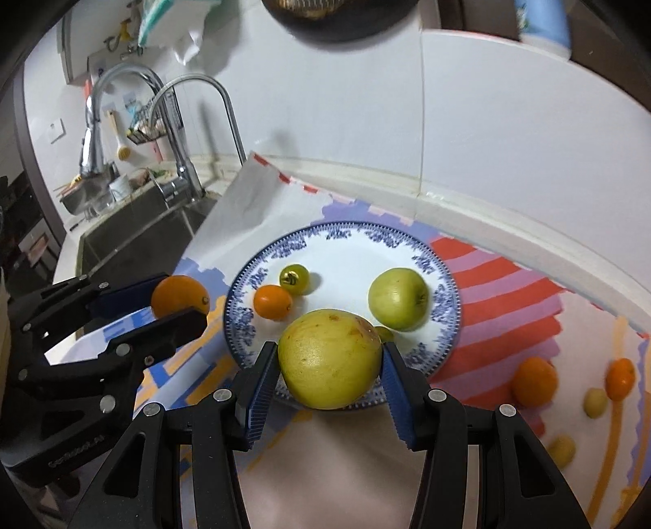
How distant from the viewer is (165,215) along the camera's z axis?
494mm

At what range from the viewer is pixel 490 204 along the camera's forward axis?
0.746 ft

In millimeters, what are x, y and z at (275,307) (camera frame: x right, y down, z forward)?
(-46, 23, 208)

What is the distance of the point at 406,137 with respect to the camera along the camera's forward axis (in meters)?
0.243

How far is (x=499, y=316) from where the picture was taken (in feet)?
0.635

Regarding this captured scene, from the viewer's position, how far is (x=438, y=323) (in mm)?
190

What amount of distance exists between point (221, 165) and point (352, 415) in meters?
0.582

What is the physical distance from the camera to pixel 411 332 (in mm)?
192

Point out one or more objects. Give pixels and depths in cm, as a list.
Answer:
- sink [134, 244]: 42.7 cm
- small green fruit [294, 278]: 22.5 cm
- green apple [398, 298]: 17.5 cm
- colourful mat [509, 293]: 20.8 cm
- small orange fruit [273, 301]: 20.8 cm
- large yellow fruit [330, 358]: 9.8 cm

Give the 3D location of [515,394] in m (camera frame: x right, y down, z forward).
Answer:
(0.139, 0.085, 0.134)

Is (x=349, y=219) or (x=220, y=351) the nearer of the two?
(x=220, y=351)

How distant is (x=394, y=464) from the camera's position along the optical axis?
5.01 inches

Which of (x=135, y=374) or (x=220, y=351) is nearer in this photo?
(x=135, y=374)

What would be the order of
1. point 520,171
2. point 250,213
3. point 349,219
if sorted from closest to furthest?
point 520,171 < point 349,219 < point 250,213

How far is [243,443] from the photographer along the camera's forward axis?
0.064 m

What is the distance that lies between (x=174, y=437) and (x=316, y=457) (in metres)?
0.110

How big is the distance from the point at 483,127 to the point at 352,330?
0.235m

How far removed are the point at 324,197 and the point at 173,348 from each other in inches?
11.45
